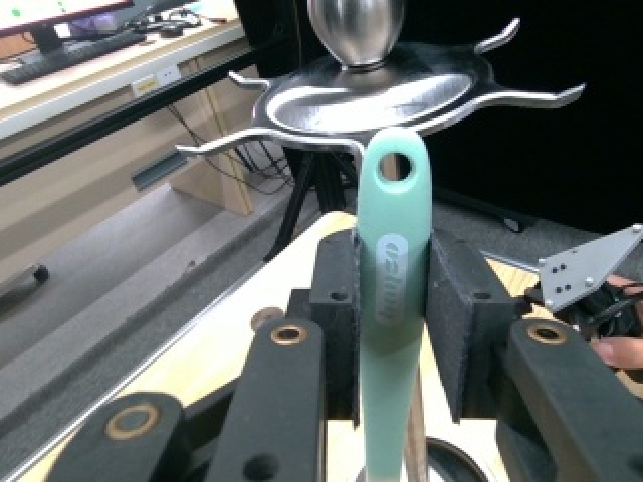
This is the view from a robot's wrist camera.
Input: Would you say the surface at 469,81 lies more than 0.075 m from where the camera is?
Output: yes
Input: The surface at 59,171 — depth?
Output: 1.34 m
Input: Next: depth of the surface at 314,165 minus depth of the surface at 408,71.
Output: 1.46 m
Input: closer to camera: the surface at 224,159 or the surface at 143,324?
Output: the surface at 143,324
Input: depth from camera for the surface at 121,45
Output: 1.53 m
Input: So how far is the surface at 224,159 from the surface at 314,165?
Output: 0.40 m
